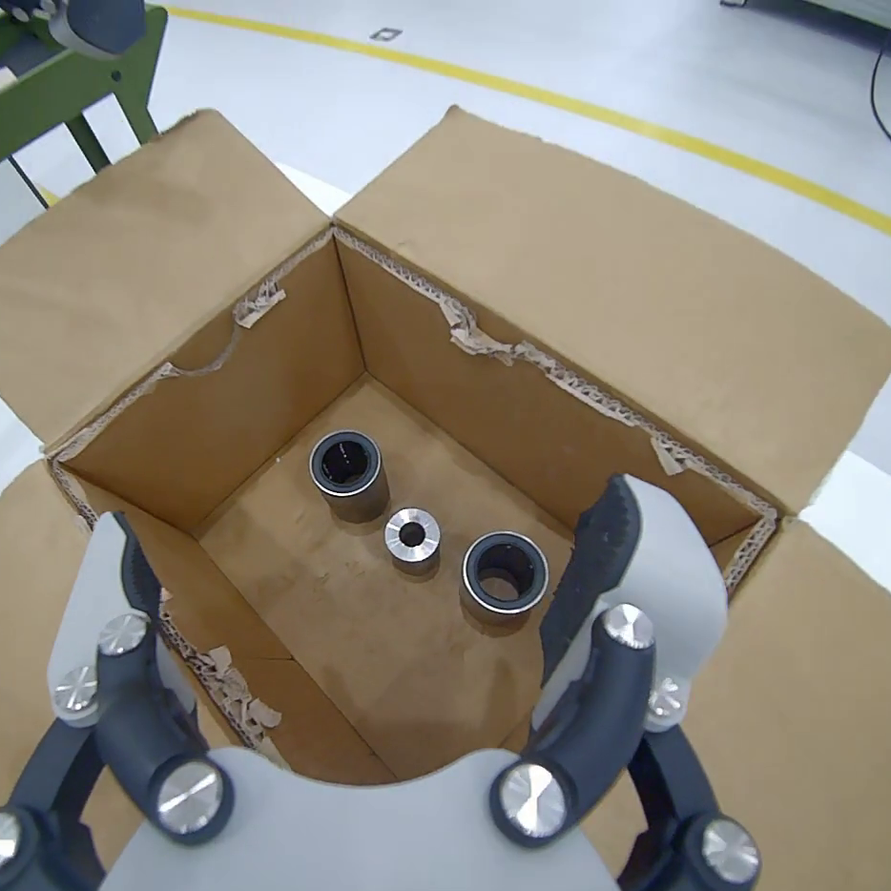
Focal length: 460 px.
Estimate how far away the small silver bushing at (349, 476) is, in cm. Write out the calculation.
Physical size ≈ 4.7 cm
Edges: (316, 485), (383, 469)
Apparent size = sqrt((383 - 316)^2 + (485 - 469)^2) = 69 px
Distance from the camera = focal length * physical size / apparent size = 460 * 4.7 / 69 = 31.3 cm
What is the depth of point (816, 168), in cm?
133.7
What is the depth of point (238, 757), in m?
0.06
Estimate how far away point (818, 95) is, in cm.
148.3
